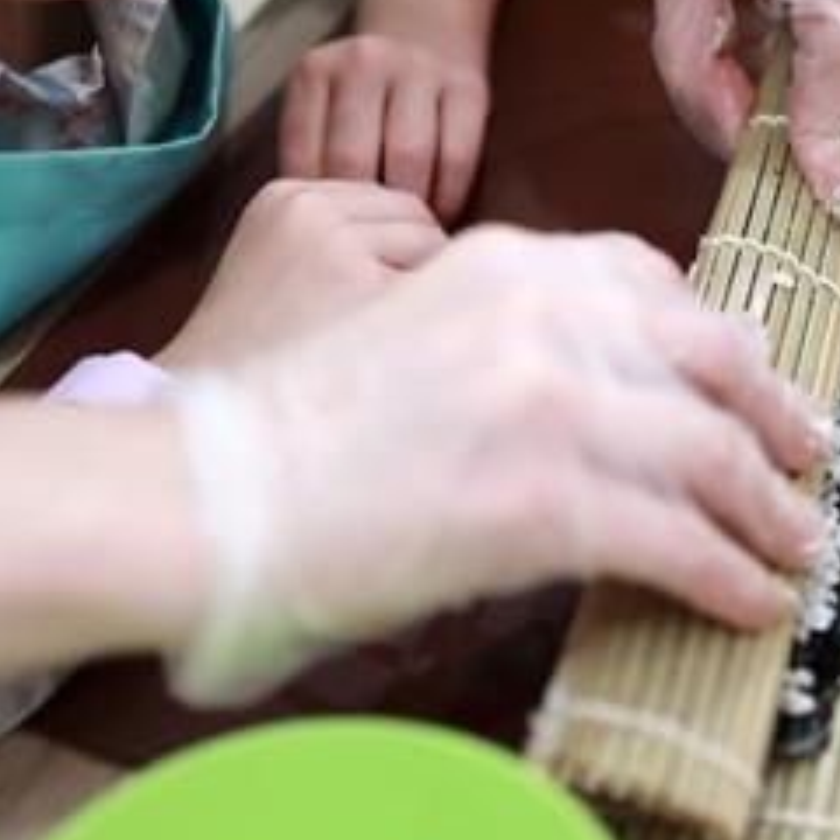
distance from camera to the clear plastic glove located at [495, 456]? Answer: 73.1 centimeters
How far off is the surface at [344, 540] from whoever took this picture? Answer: 72.1 centimeters
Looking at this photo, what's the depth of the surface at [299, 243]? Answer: 89.1 centimeters
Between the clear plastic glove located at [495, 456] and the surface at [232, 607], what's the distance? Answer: 7.3 centimeters
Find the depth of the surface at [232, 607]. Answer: 71.5 centimeters
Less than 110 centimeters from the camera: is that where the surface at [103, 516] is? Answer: Yes
